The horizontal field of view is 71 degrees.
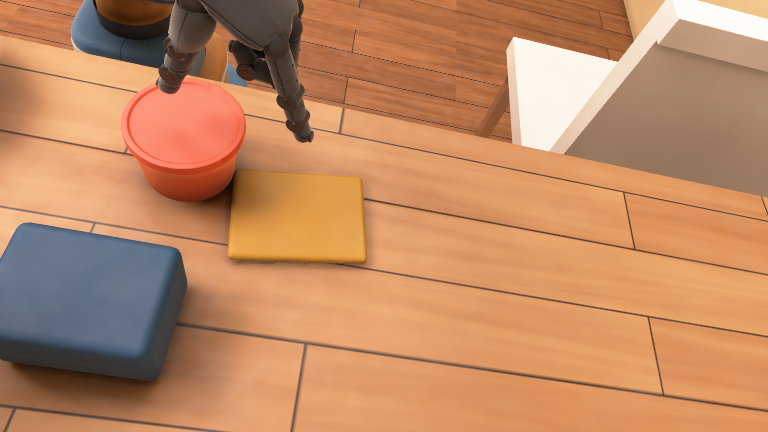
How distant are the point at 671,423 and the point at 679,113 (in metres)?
0.638

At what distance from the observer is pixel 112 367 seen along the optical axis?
15.45 inches

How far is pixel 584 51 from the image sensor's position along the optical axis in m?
2.315

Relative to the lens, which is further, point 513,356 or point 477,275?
point 477,275

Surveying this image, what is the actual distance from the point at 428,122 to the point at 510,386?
1.495 m

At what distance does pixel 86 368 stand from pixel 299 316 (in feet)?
0.551

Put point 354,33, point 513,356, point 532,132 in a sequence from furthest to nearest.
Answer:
point 354,33, point 532,132, point 513,356

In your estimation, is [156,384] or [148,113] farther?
[148,113]

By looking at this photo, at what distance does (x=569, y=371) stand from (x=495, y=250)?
0.448ft

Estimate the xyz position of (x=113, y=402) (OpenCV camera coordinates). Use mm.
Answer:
(-208, 143, 412)

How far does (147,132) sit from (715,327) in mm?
599

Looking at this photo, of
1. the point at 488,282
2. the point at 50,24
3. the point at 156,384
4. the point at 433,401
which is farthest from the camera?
the point at 50,24

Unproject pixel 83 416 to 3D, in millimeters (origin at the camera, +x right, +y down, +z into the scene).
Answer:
(-226, 151, 403)

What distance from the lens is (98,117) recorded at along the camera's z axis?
21.23 inches

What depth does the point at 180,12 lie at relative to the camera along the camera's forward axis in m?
0.357

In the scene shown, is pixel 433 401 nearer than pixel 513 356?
Yes

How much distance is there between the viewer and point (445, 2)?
2.279 m

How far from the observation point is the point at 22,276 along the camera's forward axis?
1.237 feet

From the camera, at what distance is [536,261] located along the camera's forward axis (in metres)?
0.565

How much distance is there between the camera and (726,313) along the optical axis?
23.01 inches

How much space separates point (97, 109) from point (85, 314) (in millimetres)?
259

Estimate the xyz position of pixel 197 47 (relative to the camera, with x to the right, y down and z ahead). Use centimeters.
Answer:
(-13.3, -12.0, 38.2)

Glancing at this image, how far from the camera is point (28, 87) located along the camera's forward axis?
53.9cm
